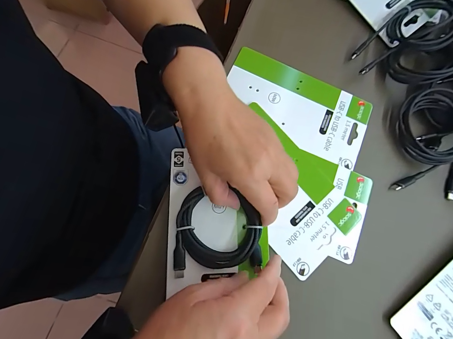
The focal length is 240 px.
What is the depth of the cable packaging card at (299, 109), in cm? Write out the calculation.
Opposite edges: (227, 75), (364, 137)
Actual size ≈ 18.1 cm
Apparent size = √((364 − 227)² + (137 − 75)²) = 150 px
Distance from the camera = focal length × actual size ÷ apparent size = 240 × 18.1 ÷ 150 = 29.0 cm
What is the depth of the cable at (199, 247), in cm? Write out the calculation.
Opposite edges: (230, 187), (230, 267)
Actual size ≈ 7.9 cm
Apparent size = 267 − 187 = 80 px
Distance from the camera = focal length × actual size ÷ apparent size = 240 × 7.9 ÷ 80 = 23.7 cm
